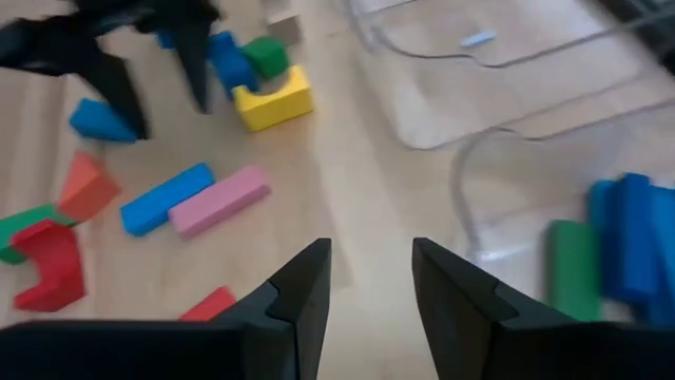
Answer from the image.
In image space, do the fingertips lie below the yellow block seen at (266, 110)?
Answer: yes
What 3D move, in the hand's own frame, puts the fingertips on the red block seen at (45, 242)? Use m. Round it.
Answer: left 0.23, then down 0.07, then forward 0.13
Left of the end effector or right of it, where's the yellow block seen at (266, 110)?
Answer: left
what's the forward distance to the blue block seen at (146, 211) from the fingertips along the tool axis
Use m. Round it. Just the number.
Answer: 0.15
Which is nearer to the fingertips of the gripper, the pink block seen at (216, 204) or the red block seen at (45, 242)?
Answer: pink block
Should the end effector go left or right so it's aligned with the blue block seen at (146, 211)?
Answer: left
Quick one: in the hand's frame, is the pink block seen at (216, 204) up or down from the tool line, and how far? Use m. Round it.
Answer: down 0.05
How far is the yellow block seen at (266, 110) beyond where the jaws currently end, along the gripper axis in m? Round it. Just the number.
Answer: 0.20
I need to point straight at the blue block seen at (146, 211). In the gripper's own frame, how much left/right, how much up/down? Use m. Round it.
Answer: left 0.16, then down 0.05
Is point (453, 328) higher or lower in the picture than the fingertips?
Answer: lower
